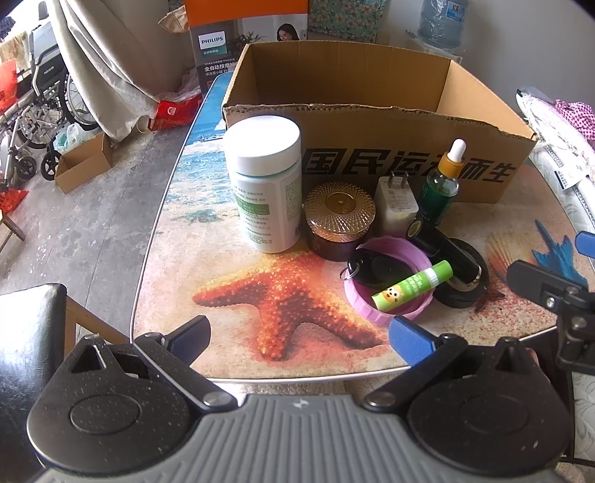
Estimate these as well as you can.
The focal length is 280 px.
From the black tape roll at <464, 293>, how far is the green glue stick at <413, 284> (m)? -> 0.061
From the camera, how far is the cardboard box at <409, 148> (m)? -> 0.217
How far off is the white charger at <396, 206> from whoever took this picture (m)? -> 0.216
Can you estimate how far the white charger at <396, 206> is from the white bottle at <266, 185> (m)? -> 0.108
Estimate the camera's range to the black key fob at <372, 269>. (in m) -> 0.206
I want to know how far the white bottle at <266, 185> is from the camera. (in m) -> 0.179
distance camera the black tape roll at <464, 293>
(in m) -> 0.208
